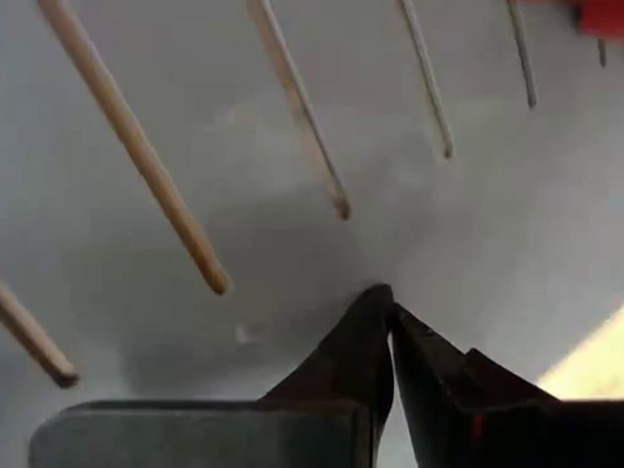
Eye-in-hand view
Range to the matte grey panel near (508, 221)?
5.0 inches.
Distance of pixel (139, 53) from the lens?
3.2 inches.
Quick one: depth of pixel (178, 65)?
3.3 inches.
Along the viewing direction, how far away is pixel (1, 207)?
3.0 inches.
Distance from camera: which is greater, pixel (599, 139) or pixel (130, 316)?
Pixel (599, 139).
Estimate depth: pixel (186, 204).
3.5 inches.
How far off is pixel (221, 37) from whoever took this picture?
3.4 inches.
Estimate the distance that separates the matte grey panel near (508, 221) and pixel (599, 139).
1.9 inches.
